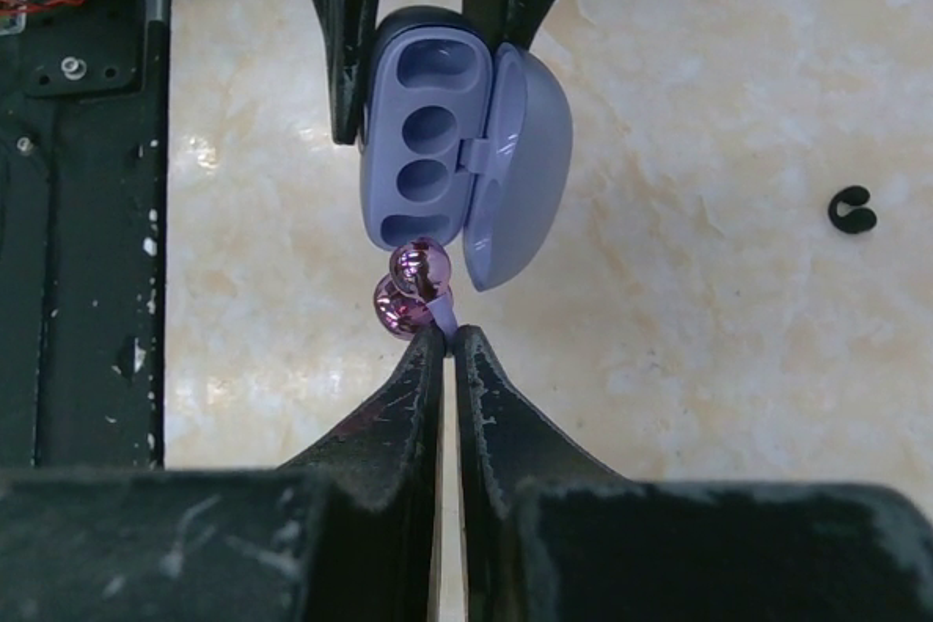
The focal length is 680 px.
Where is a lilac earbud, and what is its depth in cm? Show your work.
Pixel: (418, 261)
Opposite edges: (408, 244), (435, 298)
Apparent size = √((435 - 408)² + (298 - 244)²) = 60 px
Physical size ≈ 1.2 cm
Distance from the camera = focal length × physical size / apparent size = 680 × 1.2 / 60 = 13.6 cm
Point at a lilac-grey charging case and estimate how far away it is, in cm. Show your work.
Pixel: (468, 123)
Opposite edges: (363, 139), (566, 176)
Apparent size = √((566 - 363)² + (176 - 139)²) = 206 px
Physical size ≈ 4.8 cm
Distance from the camera = focal length × physical size / apparent size = 680 × 4.8 / 206 = 15.8 cm
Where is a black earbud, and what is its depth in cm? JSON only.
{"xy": [856, 220], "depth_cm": 36.9}
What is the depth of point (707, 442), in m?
0.35
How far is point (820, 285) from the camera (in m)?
0.37
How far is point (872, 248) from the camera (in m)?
0.37
